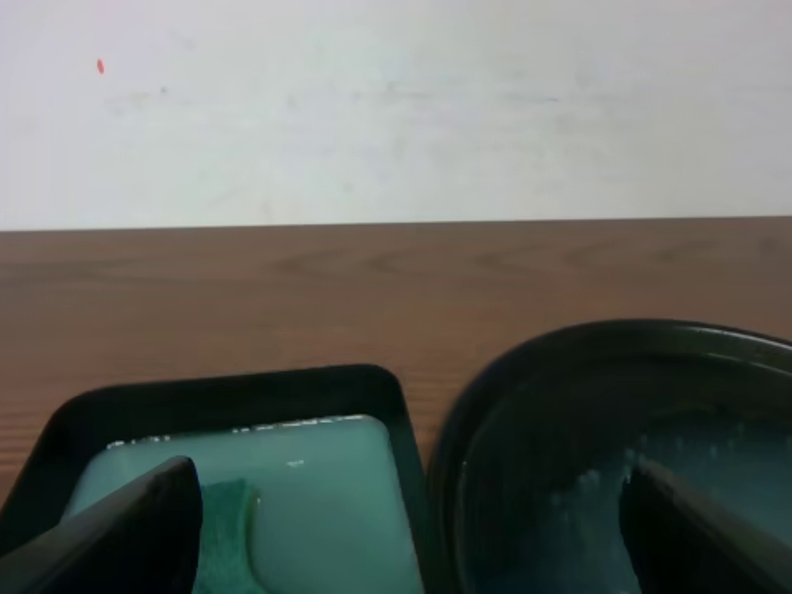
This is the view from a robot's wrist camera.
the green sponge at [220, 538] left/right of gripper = Left
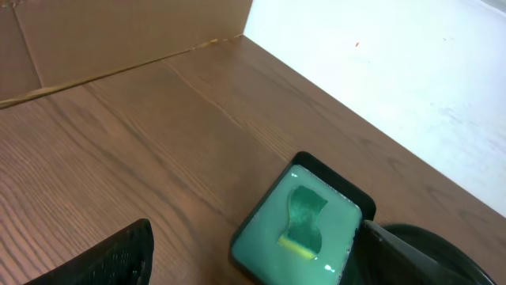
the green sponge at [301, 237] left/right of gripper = Right
